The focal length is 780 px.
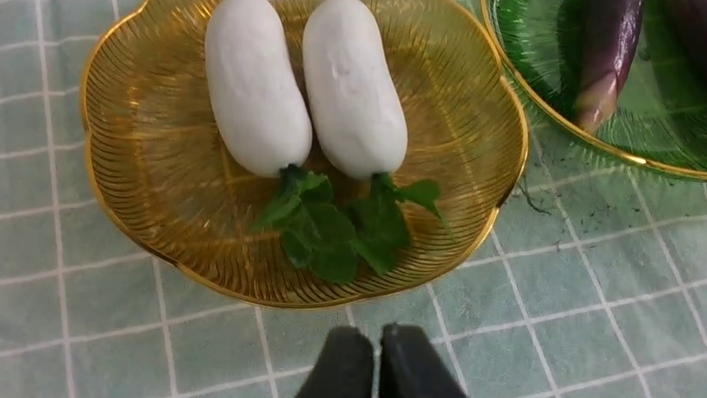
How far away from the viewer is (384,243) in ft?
1.409

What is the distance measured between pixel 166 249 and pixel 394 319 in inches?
4.94

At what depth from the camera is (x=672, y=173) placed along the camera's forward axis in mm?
459

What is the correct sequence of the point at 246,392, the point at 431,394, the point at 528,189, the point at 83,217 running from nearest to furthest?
the point at 431,394, the point at 246,392, the point at 83,217, the point at 528,189

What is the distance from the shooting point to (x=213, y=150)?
461mm

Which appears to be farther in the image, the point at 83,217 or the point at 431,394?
the point at 83,217

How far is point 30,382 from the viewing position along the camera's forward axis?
380 mm

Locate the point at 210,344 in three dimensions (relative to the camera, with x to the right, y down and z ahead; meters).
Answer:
(-0.073, 0.074, 0.400)

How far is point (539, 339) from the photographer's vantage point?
0.425 m

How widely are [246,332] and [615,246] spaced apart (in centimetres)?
22.2

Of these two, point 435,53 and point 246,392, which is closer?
point 246,392

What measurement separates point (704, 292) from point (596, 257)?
6.4 cm

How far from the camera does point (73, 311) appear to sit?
401mm

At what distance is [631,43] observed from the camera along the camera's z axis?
0.498m

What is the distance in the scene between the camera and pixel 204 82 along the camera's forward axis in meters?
0.485

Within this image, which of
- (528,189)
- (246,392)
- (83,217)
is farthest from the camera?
(528,189)

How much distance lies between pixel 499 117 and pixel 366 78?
3.56 inches

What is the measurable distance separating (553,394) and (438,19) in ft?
0.785

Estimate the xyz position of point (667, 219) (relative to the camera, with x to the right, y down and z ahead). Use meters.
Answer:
(0.191, 0.013, 0.474)

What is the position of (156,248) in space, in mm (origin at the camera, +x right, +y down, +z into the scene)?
(-99, 25, 393)

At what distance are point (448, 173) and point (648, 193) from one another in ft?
0.413

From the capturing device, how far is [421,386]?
95 mm
